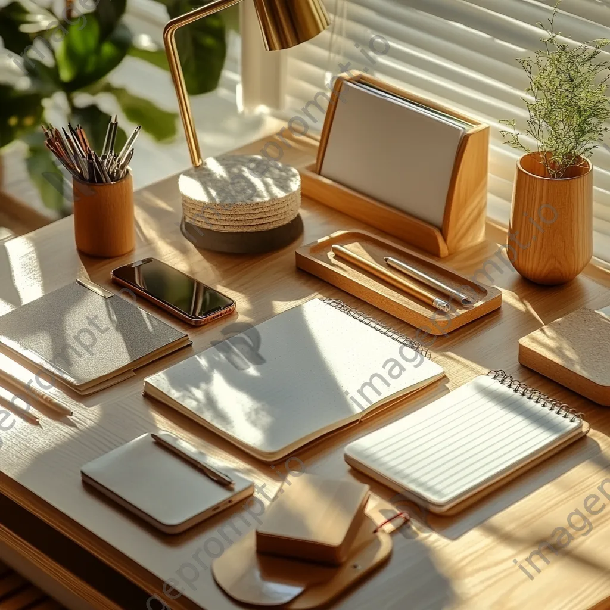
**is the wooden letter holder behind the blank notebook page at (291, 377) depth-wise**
yes

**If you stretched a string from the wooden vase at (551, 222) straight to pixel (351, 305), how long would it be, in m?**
0.23

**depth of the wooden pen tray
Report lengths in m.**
1.68

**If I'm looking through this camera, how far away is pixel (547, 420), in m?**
1.49

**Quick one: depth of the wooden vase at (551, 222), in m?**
1.66

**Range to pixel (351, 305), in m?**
1.68

